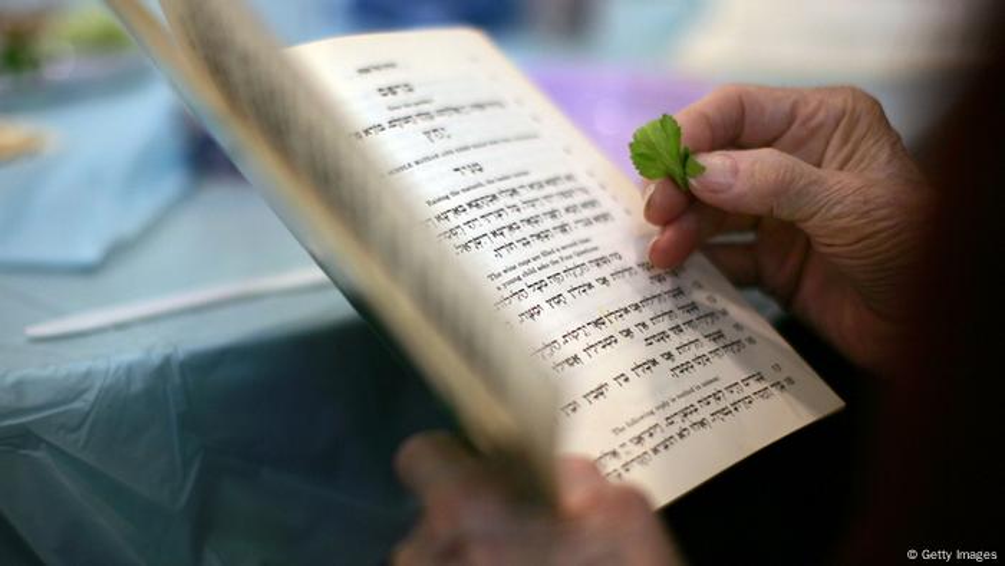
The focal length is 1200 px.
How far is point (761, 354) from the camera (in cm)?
41.0
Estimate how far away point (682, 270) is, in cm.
42.8
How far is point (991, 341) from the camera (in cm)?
29.9
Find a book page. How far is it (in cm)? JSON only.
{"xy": [570, 263], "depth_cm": 40.2}
